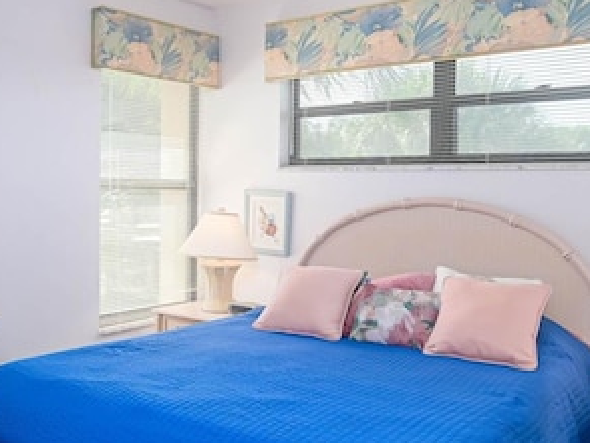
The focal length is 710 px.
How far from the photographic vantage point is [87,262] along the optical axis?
3933mm

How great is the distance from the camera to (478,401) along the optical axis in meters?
2.36

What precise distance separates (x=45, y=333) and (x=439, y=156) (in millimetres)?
2306

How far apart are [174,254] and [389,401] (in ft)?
8.38

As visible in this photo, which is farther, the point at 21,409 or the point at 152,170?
the point at 152,170

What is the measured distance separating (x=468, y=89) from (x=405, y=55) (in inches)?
14.3

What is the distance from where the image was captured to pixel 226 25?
4.56 m

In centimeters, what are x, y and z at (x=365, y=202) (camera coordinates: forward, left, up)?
(409, -38, 11)

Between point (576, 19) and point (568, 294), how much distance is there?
1248 millimetres

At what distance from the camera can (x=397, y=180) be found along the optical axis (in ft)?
13.1

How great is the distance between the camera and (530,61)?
12.0 feet

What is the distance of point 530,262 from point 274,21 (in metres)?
2.04

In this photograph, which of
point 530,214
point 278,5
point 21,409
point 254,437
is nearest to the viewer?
point 254,437

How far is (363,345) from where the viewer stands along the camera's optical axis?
3153 millimetres

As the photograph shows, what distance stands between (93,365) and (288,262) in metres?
1.99

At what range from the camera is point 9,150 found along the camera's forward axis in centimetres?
348

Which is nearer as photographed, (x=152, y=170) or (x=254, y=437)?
(x=254, y=437)

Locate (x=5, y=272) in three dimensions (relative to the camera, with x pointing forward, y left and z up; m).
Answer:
(3.49, 1.48, -0.26)

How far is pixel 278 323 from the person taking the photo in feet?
11.0

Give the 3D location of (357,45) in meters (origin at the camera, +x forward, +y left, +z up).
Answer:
(3.99, -0.33, 0.98)

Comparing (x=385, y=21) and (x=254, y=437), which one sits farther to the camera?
(x=385, y=21)

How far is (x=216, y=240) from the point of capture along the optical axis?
13.2 feet

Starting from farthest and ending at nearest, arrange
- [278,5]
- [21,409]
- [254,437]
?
[278,5], [21,409], [254,437]
